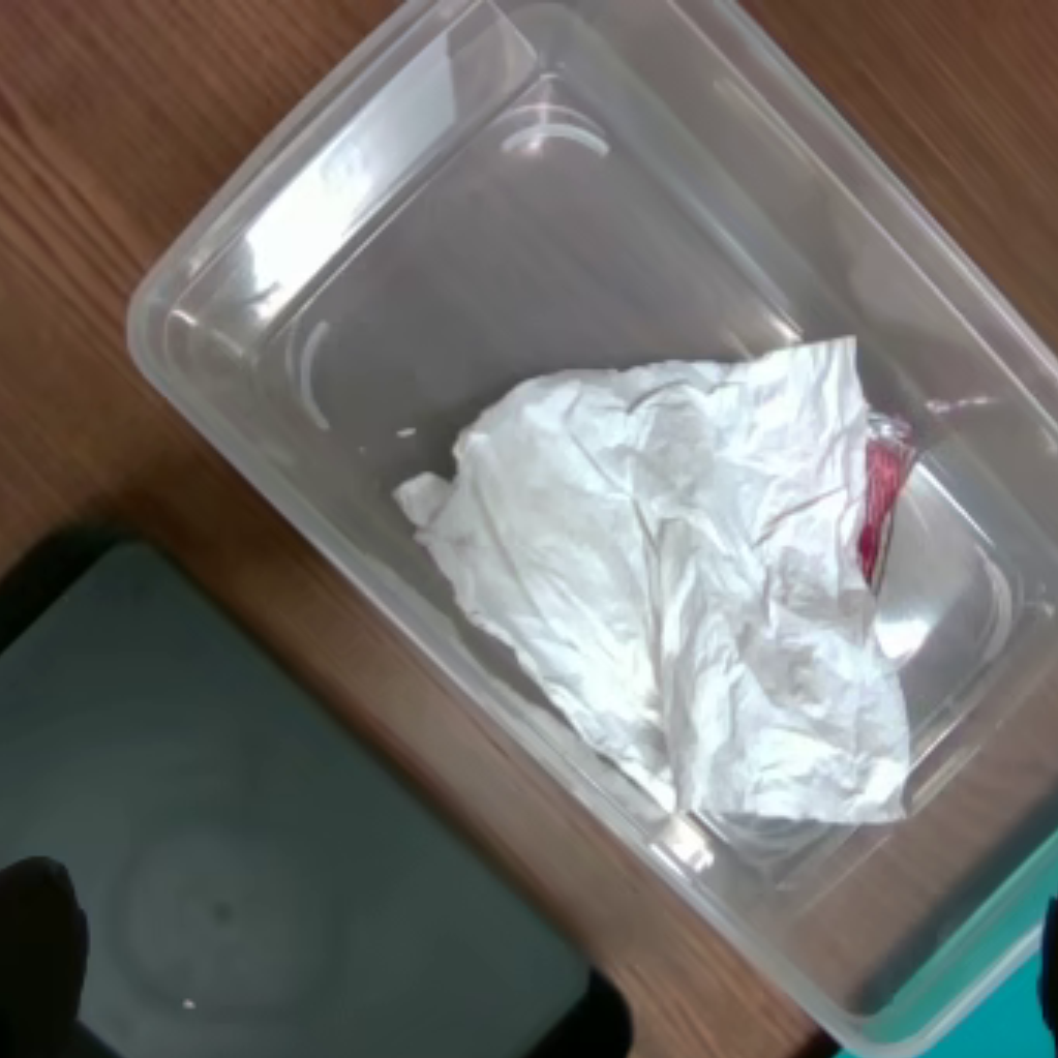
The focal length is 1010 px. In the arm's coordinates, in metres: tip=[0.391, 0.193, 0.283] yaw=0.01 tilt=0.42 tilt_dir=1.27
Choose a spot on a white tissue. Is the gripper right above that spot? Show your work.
White tissue: at (643, 522)
Where the gripper would land: (461, 614)
Error right in the picture ≈ 0.060 m
Error up in the picture ≈ 0.033 m
Picture right, in the arm's axes = (cos(yaw), sin(yaw)) = (cos(0.01), sin(0.01)) = (1.000, 0.010)
Picture up, in the arm's axes = (-sin(yaw), cos(yaw)) = (-0.010, 1.000)
Move = error right × picture right + error up × picture up = 0.060 × (1.000, 0.010) + 0.033 × (-0.010, 1.000) = (0.060, 0.034) m
New position = tip + move = (0.391, 0.193) + (0.060, 0.034) = (0.451, 0.227) m
Length of the move = √(0.060² + 0.034²) = 0.069 m
Lined up (within 0.02 m)? 0.069 ≥ 0.02, so no
